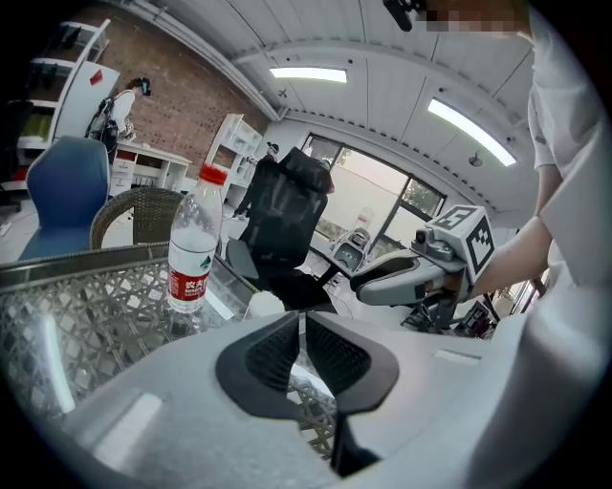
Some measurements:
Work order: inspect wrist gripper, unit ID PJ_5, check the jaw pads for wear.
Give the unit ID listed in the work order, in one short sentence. The unit ID in the work order is PJ_5.
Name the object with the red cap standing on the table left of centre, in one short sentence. It is a clear plastic bottle with a red label.
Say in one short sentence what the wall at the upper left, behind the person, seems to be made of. The wall seems to be made of brick.
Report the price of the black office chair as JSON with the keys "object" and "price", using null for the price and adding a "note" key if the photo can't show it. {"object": "black office chair", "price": null, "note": "The price can't be told from the photo."}
So how far away from us is pixel (389, 172) in this picture, in feet? Reply in plain English. Maybe 9 ft.
